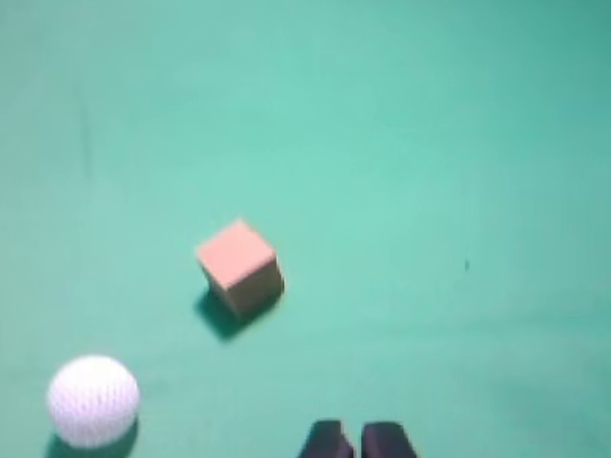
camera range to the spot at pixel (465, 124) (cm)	45.7
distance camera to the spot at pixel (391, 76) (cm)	49.6
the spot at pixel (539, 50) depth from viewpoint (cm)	48.9
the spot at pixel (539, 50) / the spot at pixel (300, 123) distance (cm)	16.0
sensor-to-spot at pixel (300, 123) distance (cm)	48.0
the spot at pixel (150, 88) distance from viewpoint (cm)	52.3
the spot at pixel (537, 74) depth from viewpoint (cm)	47.5
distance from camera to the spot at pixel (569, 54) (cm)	48.3
